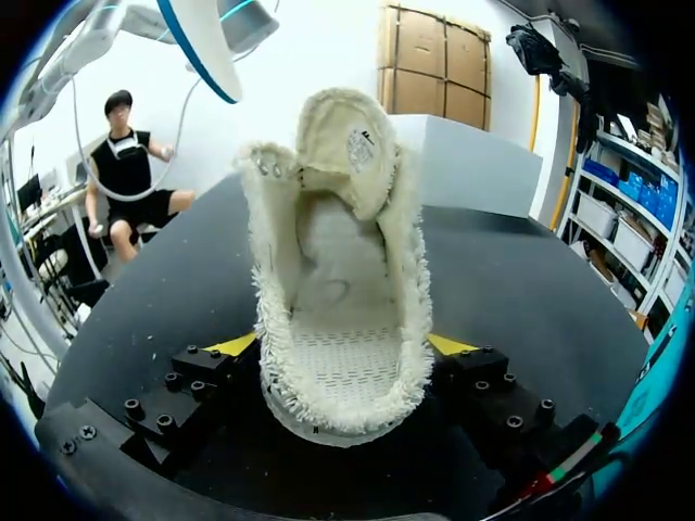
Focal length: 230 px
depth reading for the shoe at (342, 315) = 12 centimeters.
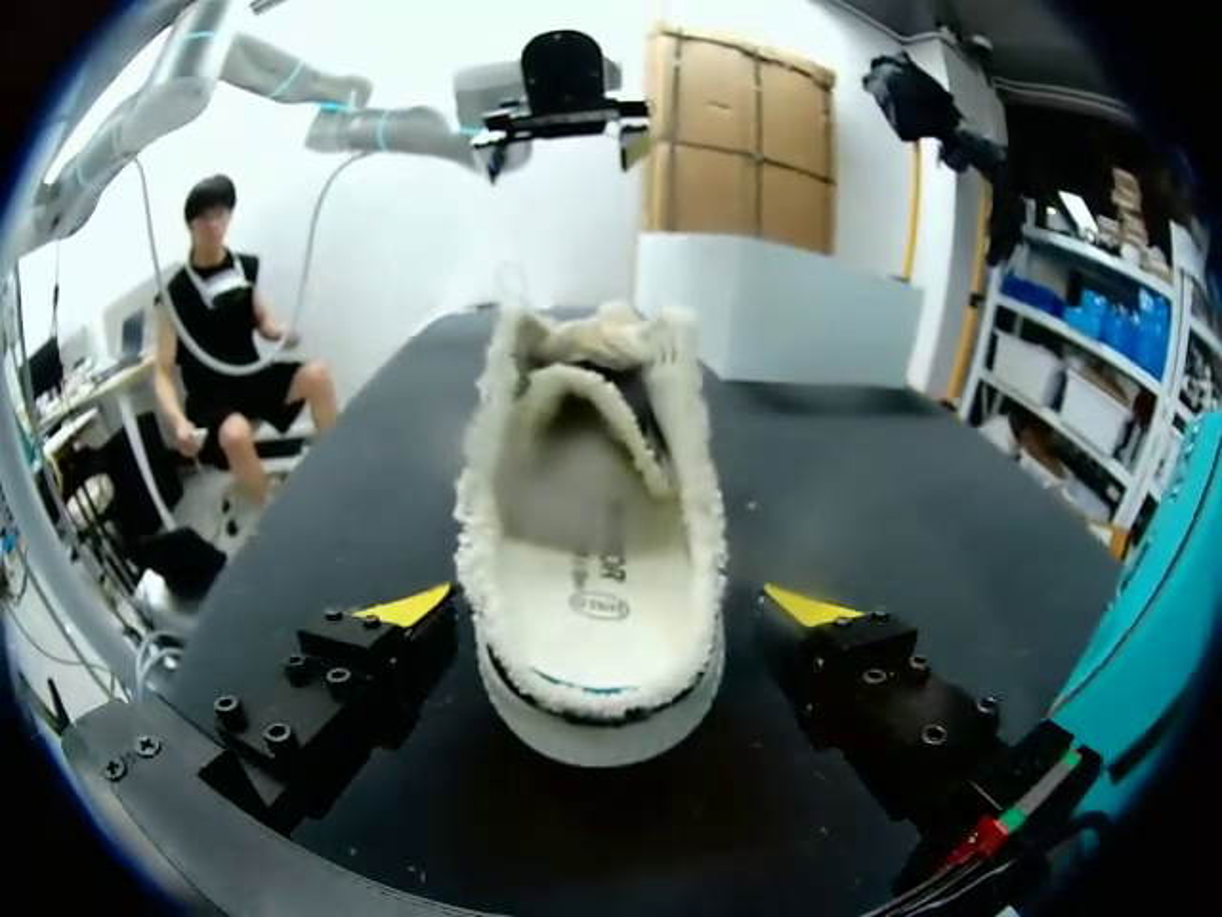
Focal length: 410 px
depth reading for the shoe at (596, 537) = 14 centimeters.
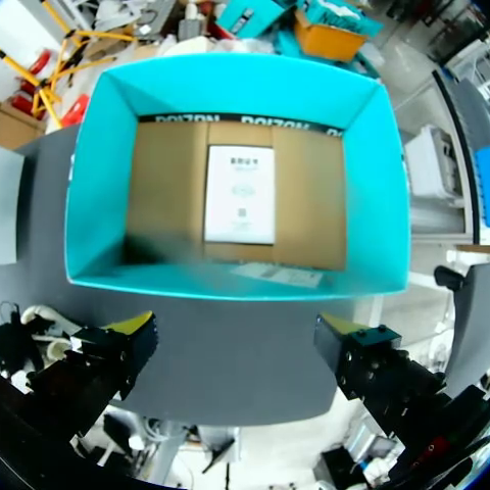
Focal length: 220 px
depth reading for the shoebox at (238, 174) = 35 centimeters.
